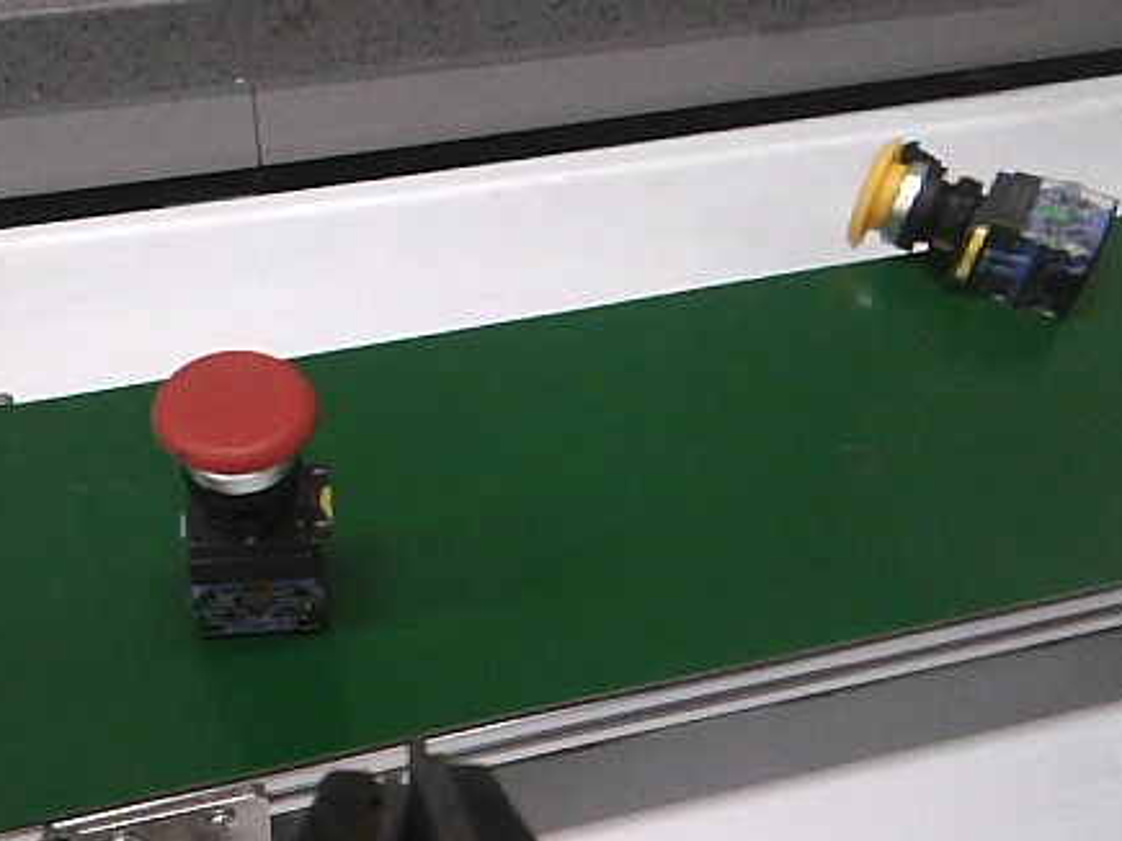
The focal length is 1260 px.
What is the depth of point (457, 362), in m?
0.41
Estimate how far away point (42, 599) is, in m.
0.35
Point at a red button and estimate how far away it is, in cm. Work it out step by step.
Pixel: (238, 411)
Opposite edges: (153, 412), (318, 412)
Size in the image = 318 - 153 = 165 px
Actual size ~ 3.7 cm
Distance from the camera = focal length * actual size / size in the image = 1260 * 3.7 / 165 = 28.3 cm
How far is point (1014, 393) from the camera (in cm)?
39.9
